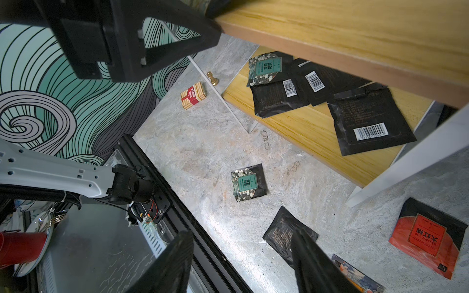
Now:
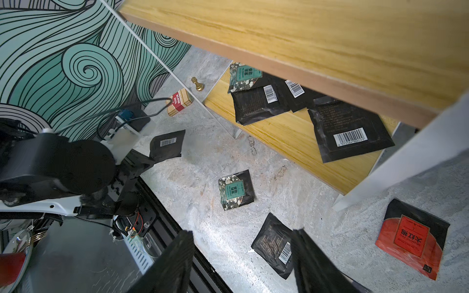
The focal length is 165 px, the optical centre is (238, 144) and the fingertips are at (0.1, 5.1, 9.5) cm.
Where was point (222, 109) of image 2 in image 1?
[240, 102]
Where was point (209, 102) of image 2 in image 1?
[228, 95]
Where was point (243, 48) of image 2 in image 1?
[285, 36]
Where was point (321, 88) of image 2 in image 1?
[362, 72]
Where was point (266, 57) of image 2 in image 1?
[309, 44]
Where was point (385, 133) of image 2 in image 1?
[406, 129]
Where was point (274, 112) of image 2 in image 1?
[293, 106]
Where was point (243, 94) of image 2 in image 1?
[262, 88]
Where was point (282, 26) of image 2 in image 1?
[324, 16]
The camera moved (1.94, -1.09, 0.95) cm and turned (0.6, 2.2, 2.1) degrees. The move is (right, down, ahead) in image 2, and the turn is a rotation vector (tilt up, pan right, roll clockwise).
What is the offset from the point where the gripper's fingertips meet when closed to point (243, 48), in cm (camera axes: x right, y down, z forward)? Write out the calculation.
In image 1: (285, 36)
Lens distortion: small
With the camera's turn undone = (285, 36) rotated by (-0.6, -2.2, -2.1) degrees = (274, 38)
Parallax in x = 274 - 243 = 31 px
Pixels from centre = 274 - 238 = 36 px
Depth = (focal length * move right - pixels from centre * move ahead) / parallax = (165 * 1.94 - 36 * 0.95) / 31 = (320.1 - 34.2) / 31 = 285.9 / 31 = 9.2 cm
Right of the camera ~ 0.3 cm
Down from the camera ~ -5.0 cm
Offset = (right, down, depth) - fingertips = (0.3, -5.0, 9.2) - (0.1, 5.1, 9.5) = (0.2, -10.1, -0.3) cm
Between the fingers? no
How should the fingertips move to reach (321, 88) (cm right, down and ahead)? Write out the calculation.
In image 1: (362, 72)
Lens distortion: small
With the camera's turn undone = (362, 72) rotated by (-0.6, -2.2, -2.1) degrees = (349, 72)
Parallax in x = 349 - 321 = 28 px
Pixels from centre = 349 - 238 = 111 px
Depth = (focal length * move right - pixels from centre * move ahead) / parallax = (165 * 1.94 - 111 * 0.95) / 28 = (320.1 - 105.45) / 28 = 214.65 / 28 = 7.7 cm
Right of the camera = (x - centre x) * depth / focal length = (321 - 238) * 7.7 / 165 = 3.9 cm
Down from the camera = (y - centre y) * depth / focal length = (88 - 144) * 7.7 / 165 = -2.6 cm
Offset = (right, down, depth) - fingertips = (3.9, -2.6, 7.7) - (0.1, 5.1, 9.5) = (3.8, -7.7, -1.8) cm
Between the fingers? no
